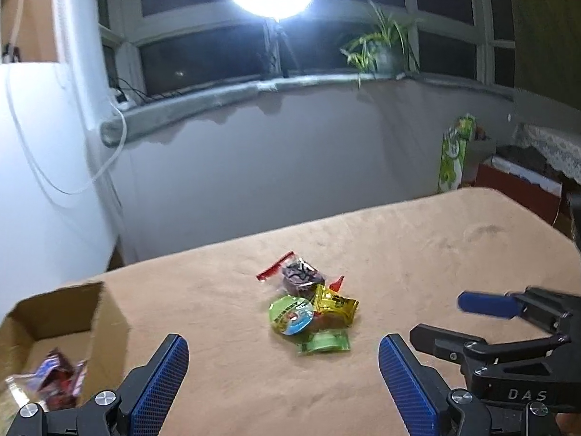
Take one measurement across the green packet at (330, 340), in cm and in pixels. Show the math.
True size ≈ 4.5 cm
Edge pixels: (300, 342), (348, 340)
Size in the image = √((348 − 300)² + (342 − 340)²) = 48 px
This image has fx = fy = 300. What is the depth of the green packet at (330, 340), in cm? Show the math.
Depth = focal length × true size / size in the image = 300 × 4.5 / 48 = 28.1 cm
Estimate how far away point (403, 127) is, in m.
0.83
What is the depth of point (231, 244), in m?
0.41
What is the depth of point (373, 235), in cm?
39.8
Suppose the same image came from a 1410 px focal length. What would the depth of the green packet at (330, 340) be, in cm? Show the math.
Depth = focal length × true size / size in the image = 1410 × 4.5 / 48 = 132.2 cm
